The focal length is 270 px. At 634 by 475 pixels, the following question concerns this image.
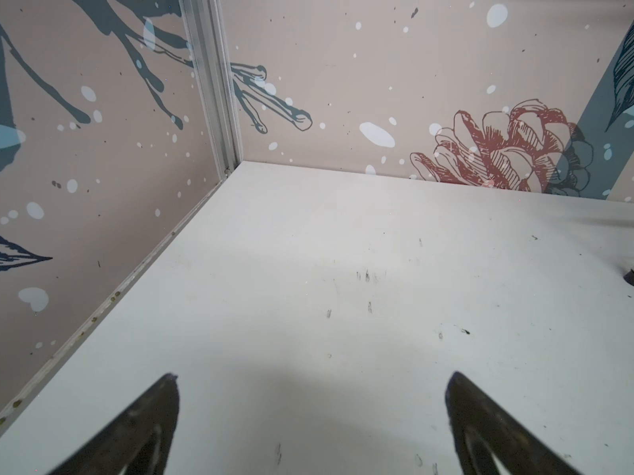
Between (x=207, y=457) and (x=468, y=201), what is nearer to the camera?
(x=207, y=457)

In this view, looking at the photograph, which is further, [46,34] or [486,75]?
[486,75]

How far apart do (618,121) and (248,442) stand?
58.3 centimetres

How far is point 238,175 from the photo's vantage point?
43.9cm

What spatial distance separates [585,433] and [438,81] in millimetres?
398

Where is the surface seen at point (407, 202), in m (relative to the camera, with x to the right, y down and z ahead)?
(0.130, -0.048, 0.389)

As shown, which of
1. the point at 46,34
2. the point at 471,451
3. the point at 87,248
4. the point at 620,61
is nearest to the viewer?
the point at 471,451

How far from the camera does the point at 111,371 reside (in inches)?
8.24

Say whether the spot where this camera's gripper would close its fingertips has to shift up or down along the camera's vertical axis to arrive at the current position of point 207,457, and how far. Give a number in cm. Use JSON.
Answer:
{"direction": "down", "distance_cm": 8.3}

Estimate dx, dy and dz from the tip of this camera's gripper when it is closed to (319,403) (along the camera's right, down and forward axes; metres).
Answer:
(0.005, 0.064, 0.102)

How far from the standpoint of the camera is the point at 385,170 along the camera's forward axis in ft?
1.585

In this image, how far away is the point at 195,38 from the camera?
0.384 meters

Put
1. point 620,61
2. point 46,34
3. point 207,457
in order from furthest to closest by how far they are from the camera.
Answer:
point 620,61 → point 46,34 → point 207,457

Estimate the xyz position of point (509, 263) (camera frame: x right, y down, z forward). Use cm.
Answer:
(21.5, 2.7, 30.5)

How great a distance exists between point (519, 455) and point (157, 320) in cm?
26.4

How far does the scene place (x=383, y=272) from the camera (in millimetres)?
292

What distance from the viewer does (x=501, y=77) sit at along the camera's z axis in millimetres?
380

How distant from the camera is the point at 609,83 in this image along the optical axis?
36.2 cm

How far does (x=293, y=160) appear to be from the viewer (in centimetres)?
50.5

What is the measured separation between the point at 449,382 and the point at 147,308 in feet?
0.854

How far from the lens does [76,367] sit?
8.28 inches

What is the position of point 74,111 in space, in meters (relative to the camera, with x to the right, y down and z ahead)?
(-0.237, -0.115, 0.252)

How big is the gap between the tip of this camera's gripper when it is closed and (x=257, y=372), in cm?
13.5

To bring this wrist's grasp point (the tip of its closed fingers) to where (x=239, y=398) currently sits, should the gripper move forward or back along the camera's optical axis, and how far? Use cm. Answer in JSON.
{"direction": "forward", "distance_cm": 10.3}

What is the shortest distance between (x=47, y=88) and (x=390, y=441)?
0.385 metres

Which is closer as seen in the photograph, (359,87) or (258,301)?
(258,301)

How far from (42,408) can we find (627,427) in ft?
1.348
